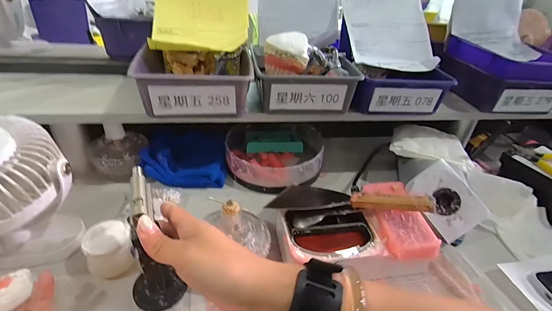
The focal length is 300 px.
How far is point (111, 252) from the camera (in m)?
0.342
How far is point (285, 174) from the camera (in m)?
0.550
